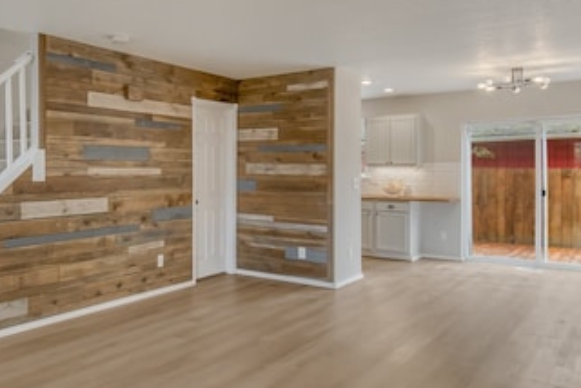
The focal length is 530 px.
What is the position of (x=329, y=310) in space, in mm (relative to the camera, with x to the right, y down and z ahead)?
(317, 1086, 5189)

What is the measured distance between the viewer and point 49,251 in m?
4.29

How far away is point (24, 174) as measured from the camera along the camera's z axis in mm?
4026

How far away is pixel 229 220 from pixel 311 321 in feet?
7.35

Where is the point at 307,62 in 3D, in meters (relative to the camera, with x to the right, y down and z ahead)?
(0.15, -1.40, 5.74)

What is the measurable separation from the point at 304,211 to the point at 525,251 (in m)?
3.74

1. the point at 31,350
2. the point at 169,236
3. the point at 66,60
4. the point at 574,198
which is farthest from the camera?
the point at 574,198

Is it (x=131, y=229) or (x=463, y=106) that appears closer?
(x=131, y=229)

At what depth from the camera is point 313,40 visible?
478cm

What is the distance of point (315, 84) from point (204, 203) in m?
1.91

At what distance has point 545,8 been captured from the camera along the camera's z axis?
4092 millimetres

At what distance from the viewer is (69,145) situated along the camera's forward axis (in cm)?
443

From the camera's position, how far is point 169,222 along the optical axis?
564 centimetres

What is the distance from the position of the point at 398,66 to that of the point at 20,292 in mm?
4537

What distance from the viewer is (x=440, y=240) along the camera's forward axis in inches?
337

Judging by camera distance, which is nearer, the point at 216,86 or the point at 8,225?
the point at 8,225

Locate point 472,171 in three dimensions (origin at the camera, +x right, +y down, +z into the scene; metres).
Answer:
(2.56, -0.35, 8.45)

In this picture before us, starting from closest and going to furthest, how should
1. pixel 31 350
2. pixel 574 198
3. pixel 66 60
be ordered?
pixel 31 350, pixel 66 60, pixel 574 198

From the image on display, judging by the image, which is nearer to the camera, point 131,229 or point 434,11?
point 434,11

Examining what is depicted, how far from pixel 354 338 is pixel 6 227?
2897 mm

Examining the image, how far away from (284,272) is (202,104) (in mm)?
2224

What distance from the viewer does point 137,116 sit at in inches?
203

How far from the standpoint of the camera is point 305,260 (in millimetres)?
6256
